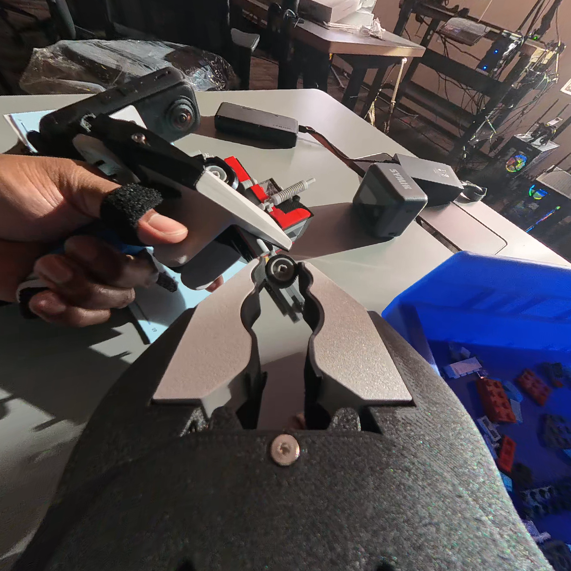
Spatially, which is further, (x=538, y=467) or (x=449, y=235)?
(x=449, y=235)

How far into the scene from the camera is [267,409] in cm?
17.1

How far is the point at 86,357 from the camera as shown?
0.548ft

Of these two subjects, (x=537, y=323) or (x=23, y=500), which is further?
(x=537, y=323)

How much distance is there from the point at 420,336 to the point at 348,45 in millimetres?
1195

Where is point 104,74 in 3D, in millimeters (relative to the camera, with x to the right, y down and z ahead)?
(-503, -585, 665)

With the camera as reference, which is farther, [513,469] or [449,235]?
[449,235]

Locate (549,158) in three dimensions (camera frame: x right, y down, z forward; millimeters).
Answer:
(2440, -1174, 2217)

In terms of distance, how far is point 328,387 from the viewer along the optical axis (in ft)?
0.23

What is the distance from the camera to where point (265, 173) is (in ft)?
1.10

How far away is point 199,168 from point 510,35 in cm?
258.0

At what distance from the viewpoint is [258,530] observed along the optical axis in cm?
4.0

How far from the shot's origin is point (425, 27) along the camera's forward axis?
7.631ft

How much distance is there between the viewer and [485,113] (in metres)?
1.99

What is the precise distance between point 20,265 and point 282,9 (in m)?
1.30

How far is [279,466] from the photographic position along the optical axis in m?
0.05

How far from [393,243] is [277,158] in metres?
0.21
